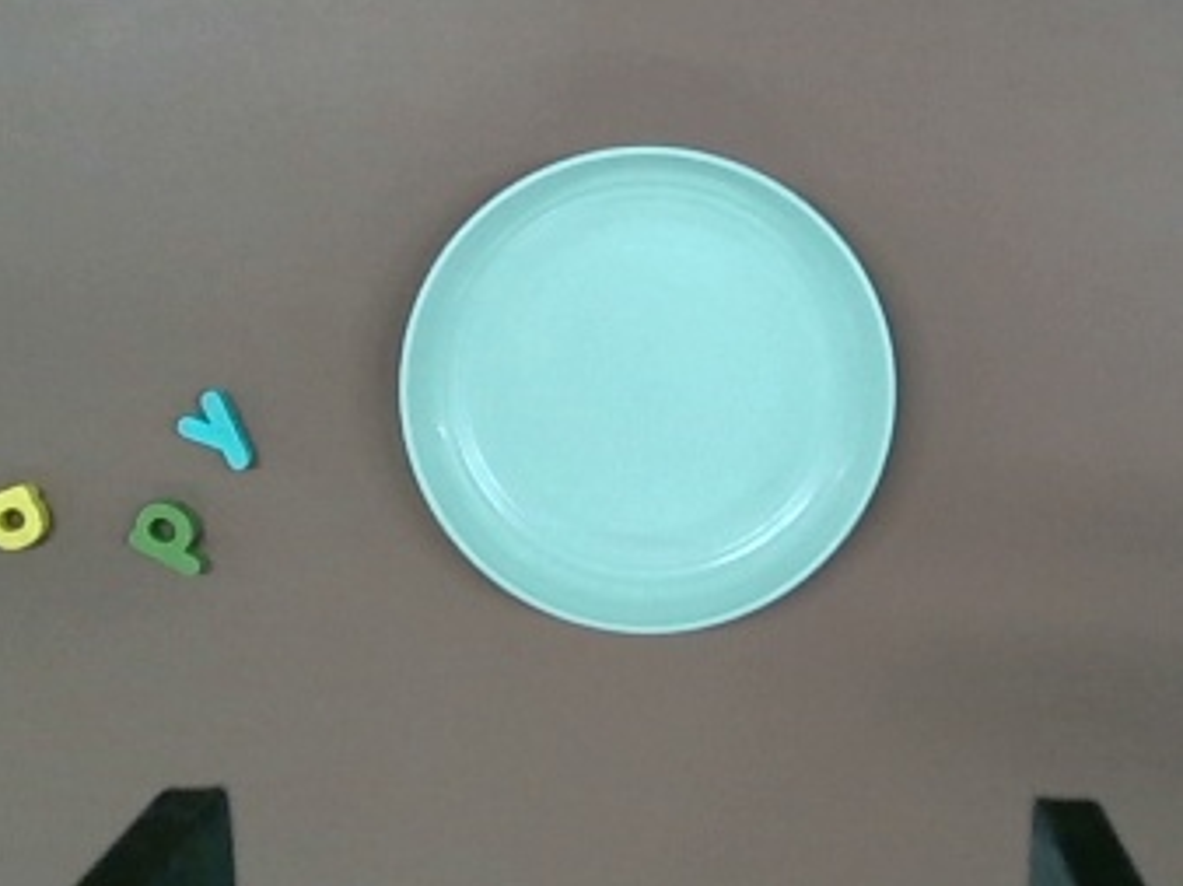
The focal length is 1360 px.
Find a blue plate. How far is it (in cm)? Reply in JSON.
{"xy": [649, 365], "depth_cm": 56.5}
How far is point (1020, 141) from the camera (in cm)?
55.8
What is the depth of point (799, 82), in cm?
55.3
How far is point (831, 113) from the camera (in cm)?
55.5
